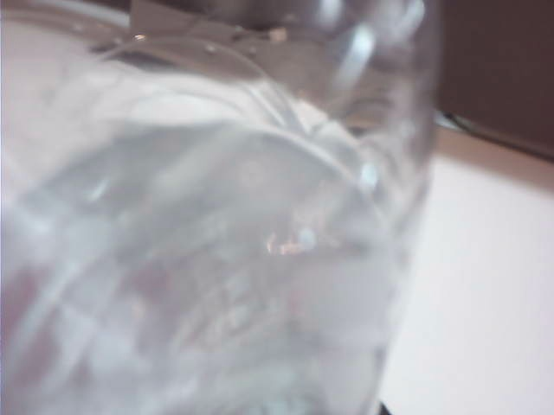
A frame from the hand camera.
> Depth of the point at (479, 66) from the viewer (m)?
Approximately 0.484 metres.
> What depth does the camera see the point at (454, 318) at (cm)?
Approximately 24.5 centimetres.
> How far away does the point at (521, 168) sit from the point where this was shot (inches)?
Approximately 19.1 inches.
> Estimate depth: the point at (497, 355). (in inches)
Approximately 9.0 inches.
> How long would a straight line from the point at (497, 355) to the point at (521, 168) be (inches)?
Approximately 13.2 inches.
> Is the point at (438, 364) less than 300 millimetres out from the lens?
Yes.
